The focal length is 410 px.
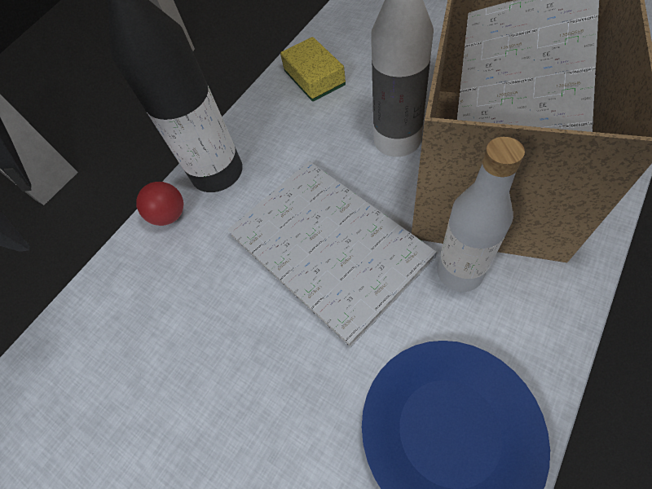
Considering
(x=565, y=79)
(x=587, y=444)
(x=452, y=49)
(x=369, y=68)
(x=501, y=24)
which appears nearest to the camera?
(x=565, y=79)

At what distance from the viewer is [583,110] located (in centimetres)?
41.8

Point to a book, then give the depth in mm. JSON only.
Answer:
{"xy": [530, 64], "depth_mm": 457}

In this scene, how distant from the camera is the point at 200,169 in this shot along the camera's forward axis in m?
0.612

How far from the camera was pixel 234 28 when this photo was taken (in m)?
2.329

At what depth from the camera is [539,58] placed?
1.488 feet

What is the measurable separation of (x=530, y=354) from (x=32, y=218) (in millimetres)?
2032

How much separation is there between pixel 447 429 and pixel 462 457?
0.030 m

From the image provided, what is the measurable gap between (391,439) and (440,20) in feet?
2.480

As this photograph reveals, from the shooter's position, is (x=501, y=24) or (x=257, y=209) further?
(x=257, y=209)

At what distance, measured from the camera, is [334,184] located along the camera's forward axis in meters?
0.616

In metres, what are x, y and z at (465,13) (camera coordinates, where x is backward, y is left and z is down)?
(-0.584, -0.198, -0.327)

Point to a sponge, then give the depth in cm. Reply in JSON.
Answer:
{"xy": [313, 68], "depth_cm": 71.9}

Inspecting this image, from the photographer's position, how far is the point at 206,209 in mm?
645

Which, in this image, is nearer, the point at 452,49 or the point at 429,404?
the point at 429,404

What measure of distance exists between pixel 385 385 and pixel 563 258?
11.07 inches

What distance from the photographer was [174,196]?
60.2 cm

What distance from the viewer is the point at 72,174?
1.890m

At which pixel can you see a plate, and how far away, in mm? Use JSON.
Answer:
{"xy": [453, 422], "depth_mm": 453}

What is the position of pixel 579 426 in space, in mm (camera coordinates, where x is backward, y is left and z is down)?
(-1173, -719, 517)
